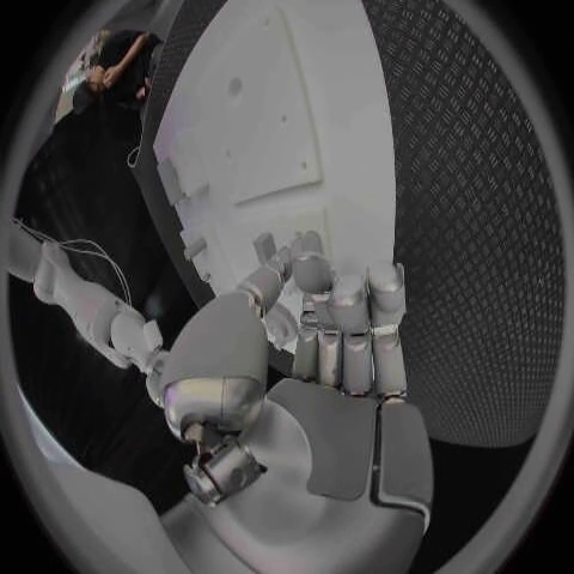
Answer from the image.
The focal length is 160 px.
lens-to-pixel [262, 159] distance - 11.7 cm
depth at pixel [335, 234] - 12.6 cm
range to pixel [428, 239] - 8.7 cm
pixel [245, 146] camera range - 11.8 cm
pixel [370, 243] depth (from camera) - 11.2 cm
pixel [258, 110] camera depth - 9.5 cm
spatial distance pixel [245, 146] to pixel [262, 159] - 2.1 cm
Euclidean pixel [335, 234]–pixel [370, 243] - 2.8 cm
